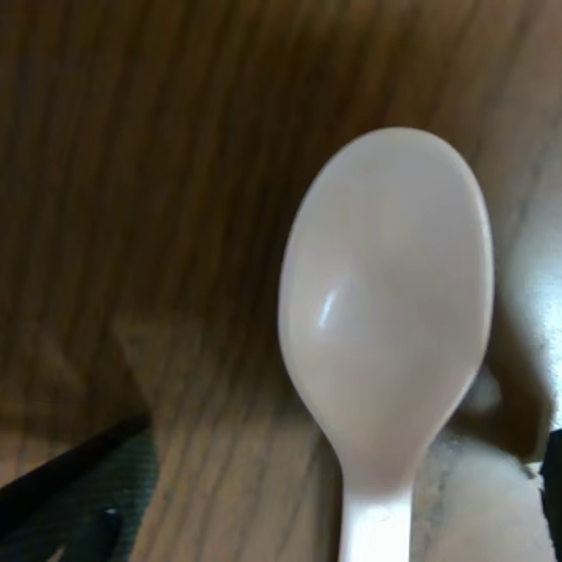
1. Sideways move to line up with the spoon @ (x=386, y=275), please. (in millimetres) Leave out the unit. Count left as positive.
-7
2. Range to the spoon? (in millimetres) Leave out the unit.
80
